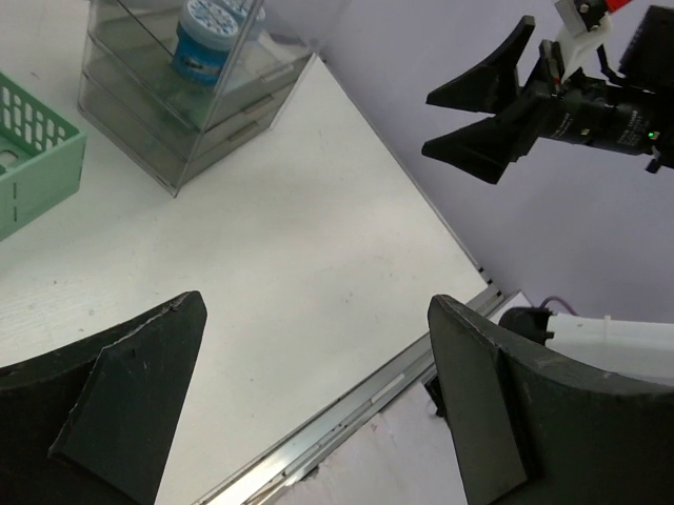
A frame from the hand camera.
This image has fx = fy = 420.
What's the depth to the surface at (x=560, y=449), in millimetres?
Approximately 64 mm.

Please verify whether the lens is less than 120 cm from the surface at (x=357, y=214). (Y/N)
Y

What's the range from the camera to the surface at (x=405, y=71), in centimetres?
Roughly 88.0 cm.

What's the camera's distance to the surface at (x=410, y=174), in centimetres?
It's roughly 93.7 cm from the lens.

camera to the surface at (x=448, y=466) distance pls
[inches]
That's 20.8 in.

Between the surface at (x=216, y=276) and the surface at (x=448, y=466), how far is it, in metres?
roughly 0.381 m

